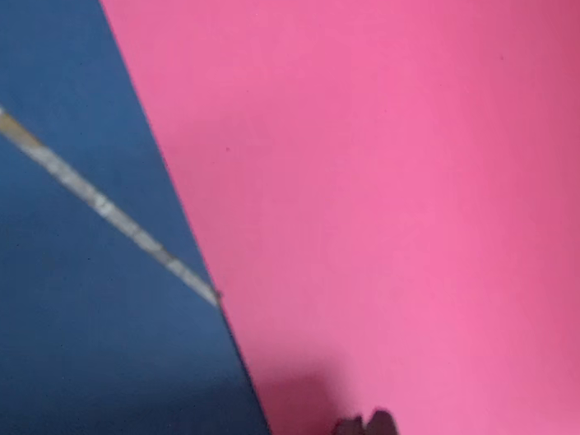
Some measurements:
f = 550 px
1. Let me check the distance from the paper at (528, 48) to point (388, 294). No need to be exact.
About 5 cm
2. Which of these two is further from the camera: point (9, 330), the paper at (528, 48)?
The paper at (528, 48)
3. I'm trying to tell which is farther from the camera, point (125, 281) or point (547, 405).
Point (547, 405)
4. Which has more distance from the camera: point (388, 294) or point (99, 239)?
Point (388, 294)
